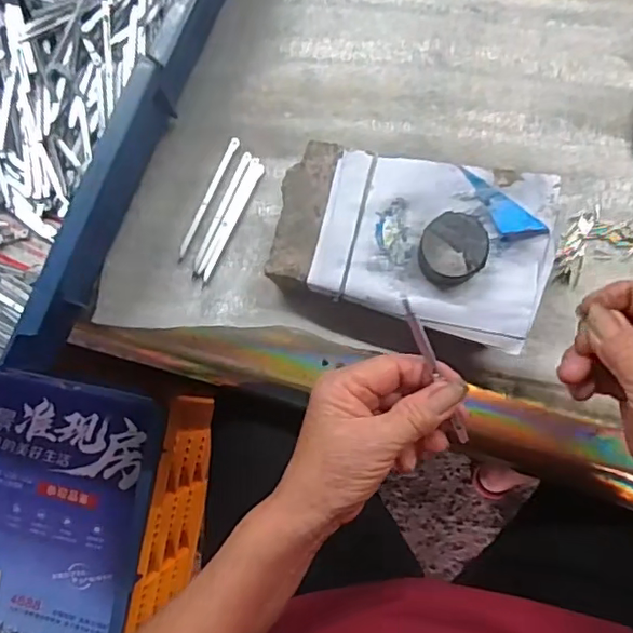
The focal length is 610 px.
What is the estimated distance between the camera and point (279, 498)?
31.9 cm

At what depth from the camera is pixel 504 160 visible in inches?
17.08

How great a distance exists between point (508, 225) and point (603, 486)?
0.226 m

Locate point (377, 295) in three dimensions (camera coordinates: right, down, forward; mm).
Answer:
(37, -10, 388)

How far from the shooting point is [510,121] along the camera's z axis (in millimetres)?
434

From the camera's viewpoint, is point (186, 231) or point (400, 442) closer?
point (400, 442)

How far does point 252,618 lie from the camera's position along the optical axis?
307 millimetres

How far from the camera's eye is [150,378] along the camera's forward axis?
0.635 m

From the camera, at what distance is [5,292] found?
42.8 cm

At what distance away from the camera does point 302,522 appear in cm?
30.8

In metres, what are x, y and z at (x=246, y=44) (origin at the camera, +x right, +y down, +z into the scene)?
(-0.049, -0.180, 0.447)

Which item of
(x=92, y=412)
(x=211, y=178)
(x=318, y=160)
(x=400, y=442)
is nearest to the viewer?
(x=400, y=442)

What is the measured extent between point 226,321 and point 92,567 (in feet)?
1.362

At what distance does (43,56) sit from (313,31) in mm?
182

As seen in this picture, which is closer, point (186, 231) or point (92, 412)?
point (186, 231)

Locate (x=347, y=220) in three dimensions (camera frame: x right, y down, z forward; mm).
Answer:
(18, -56, 395)

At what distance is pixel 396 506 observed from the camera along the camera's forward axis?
35.42 inches

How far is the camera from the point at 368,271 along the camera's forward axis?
0.389m

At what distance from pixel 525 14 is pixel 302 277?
0.227 metres

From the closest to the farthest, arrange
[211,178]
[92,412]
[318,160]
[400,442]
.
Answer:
1. [400,442]
2. [318,160]
3. [211,178]
4. [92,412]

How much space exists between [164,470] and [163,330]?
0.313 m

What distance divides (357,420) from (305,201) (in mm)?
152

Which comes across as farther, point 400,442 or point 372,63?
point 372,63
